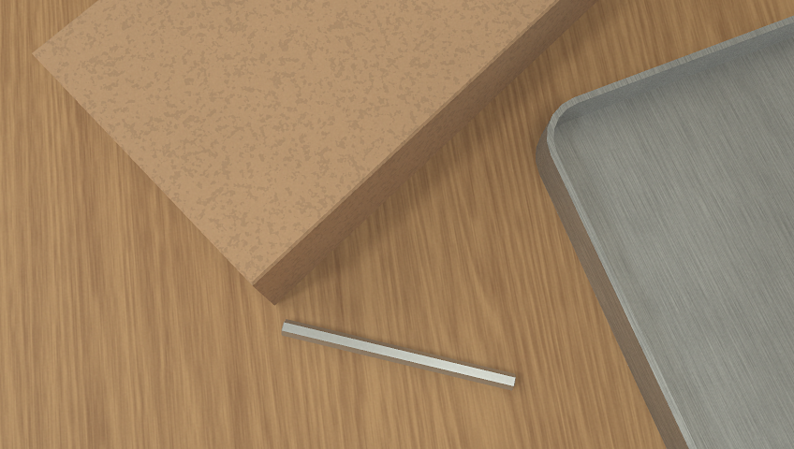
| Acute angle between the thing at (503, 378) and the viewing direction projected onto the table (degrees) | 79 |
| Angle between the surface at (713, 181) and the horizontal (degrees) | 0 |
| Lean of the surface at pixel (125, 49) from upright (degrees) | 90 |
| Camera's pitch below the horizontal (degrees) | 76 |
